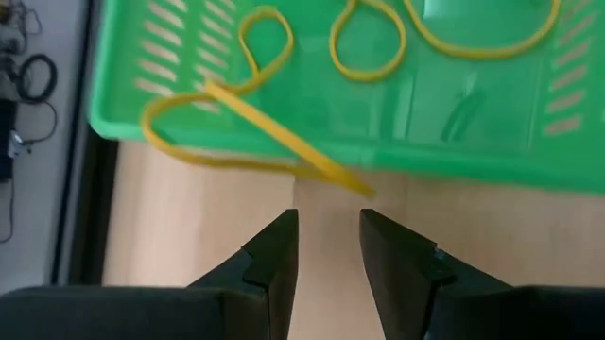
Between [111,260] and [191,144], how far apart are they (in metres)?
0.127

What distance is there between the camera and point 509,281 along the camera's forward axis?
0.328 feet

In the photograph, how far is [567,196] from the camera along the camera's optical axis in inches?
3.76

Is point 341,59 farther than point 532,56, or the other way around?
point 341,59

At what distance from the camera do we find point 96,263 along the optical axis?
168mm

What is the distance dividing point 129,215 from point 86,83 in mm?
74

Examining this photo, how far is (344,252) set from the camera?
121 mm

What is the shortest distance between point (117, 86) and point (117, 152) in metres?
0.084

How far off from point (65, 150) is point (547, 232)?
0.218 metres

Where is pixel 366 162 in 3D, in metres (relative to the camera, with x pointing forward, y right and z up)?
(0.065, 0.013, 0.002)

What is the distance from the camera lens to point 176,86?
119mm

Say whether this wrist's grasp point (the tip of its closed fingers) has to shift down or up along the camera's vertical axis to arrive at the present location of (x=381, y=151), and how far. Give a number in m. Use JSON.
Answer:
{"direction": "up", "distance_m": 0.023}

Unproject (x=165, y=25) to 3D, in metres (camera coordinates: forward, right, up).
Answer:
(0.114, -0.052, 0.055)

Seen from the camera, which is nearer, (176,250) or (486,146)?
(486,146)

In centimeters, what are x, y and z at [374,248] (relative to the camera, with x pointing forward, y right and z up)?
(9.6, 2.2, -2.4)

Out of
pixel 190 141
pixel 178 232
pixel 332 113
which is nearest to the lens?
pixel 190 141

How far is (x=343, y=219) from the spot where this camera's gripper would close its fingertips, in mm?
13

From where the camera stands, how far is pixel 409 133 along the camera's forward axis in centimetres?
11.4

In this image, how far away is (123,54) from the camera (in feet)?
0.335

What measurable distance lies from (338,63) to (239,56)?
4.7 centimetres

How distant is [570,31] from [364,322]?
0.122m

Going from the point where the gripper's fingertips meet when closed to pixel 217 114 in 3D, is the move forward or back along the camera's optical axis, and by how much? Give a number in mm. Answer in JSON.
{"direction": "forward", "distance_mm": 19}

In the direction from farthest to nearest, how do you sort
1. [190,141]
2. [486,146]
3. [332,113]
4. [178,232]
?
1. [178,232]
2. [332,113]
3. [486,146]
4. [190,141]

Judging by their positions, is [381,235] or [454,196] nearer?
[381,235]

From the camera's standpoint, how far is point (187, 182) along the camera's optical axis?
15.1cm

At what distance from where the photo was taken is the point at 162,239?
0.156 meters

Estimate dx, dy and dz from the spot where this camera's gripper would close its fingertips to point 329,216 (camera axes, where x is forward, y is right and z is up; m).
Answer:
(0.014, 0.000, 0.001)
